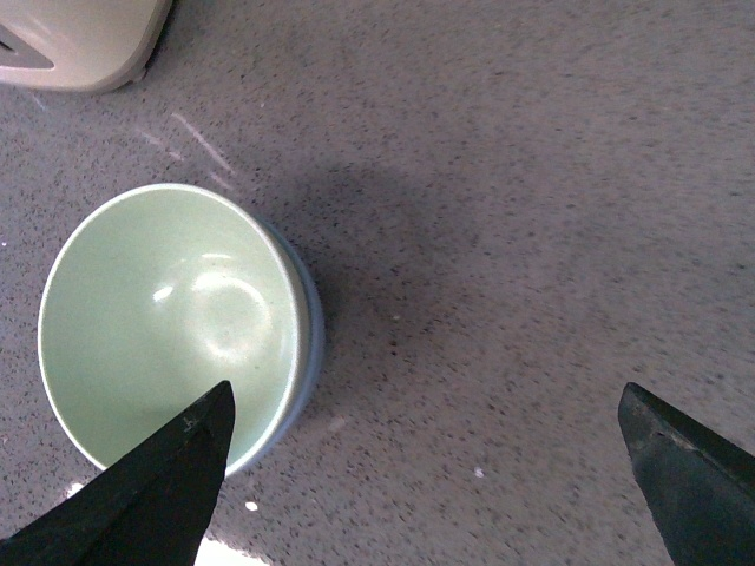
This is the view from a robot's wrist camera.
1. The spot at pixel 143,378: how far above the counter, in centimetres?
2.9 centimetres
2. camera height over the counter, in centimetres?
25.0 centimetres
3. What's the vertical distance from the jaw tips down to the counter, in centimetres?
14.8 centimetres
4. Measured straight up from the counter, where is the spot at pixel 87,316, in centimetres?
5.7 centimetres
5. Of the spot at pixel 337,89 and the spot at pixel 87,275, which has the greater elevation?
The spot at pixel 87,275
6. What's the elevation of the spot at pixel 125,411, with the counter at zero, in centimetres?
4.4 centimetres
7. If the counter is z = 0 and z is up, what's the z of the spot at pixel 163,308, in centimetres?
1.7 centimetres
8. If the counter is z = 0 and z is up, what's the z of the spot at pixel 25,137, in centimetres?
0.0 centimetres
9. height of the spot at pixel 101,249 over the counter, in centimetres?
6.6 centimetres
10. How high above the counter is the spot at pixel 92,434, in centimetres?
6.5 centimetres
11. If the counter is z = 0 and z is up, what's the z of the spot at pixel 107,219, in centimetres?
7.5 centimetres
